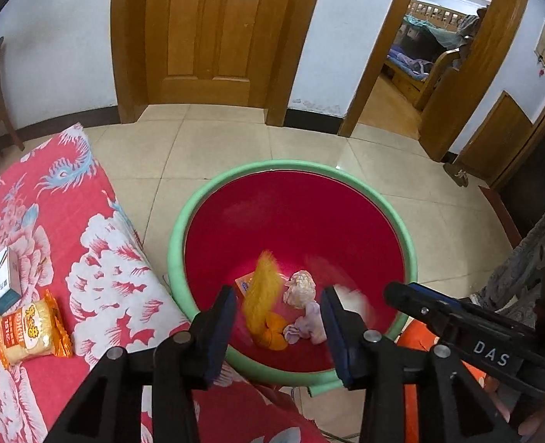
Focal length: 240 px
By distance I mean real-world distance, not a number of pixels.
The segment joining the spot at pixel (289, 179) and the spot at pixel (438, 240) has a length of 112.6 cm.
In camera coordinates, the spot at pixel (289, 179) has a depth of 29.4 cm.
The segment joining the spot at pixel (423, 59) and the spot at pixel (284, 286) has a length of 430.5 cm.
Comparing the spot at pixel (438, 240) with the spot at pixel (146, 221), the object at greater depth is the spot at pixel (438, 240).
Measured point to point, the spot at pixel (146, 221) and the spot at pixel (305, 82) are 101.3 cm apart.
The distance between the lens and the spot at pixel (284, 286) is 43.2 cm.
